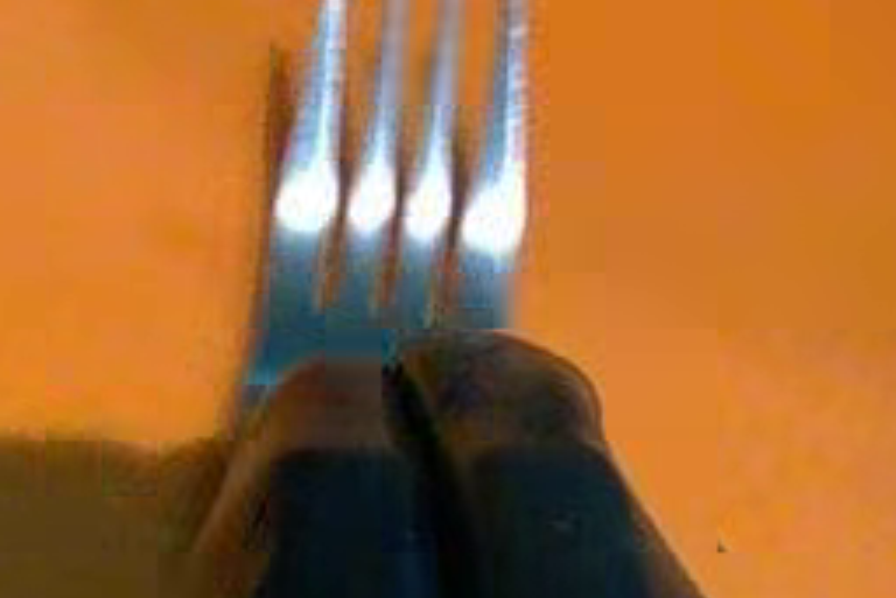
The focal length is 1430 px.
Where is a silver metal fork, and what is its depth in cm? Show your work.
Pixel: (365, 271)
Edges: (280, 170), (522, 209)
Apparent size = √((522 - 280)² + (209 - 170)²) = 245 px
Real size ≈ 2.4 cm
Distance = focal length × real size / apparent size = 1430 × 2.4 / 245 = 14.0 cm
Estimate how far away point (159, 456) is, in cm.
13.2
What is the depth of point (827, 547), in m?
0.12
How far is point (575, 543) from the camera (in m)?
0.07
